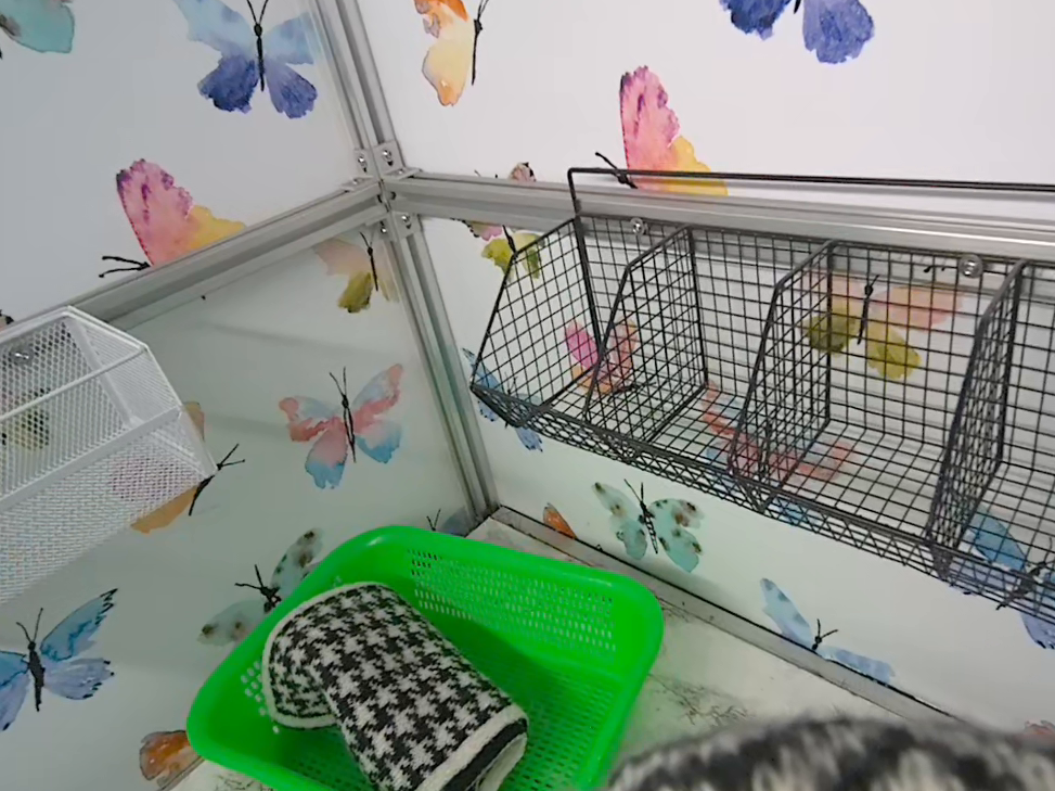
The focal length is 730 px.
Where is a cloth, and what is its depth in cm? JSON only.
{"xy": [358, 663], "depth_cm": 61.1}
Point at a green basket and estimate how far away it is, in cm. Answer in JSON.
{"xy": [560, 632], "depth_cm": 71.1}
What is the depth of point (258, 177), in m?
0.684
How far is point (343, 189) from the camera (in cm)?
73.3
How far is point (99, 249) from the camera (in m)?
0.605
